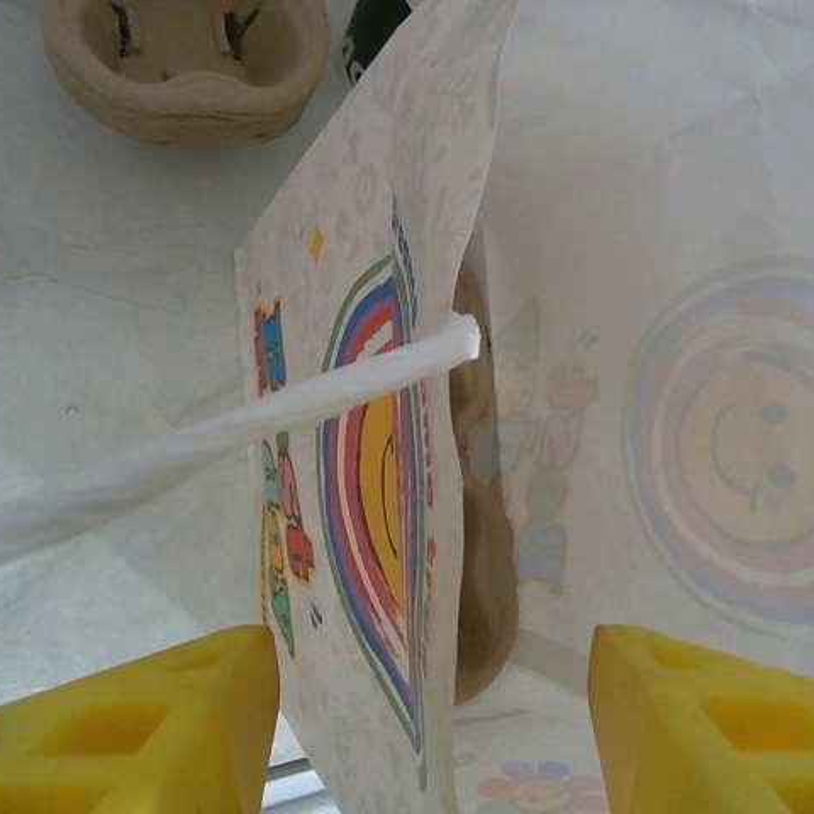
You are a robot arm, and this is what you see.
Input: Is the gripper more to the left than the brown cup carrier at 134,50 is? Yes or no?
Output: No
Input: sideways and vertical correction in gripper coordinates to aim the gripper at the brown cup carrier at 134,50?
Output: Move the gripper 123 millimetres left and 87 millimetres up.
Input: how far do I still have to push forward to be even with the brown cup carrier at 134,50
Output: 246 millimetres along the approach axis.
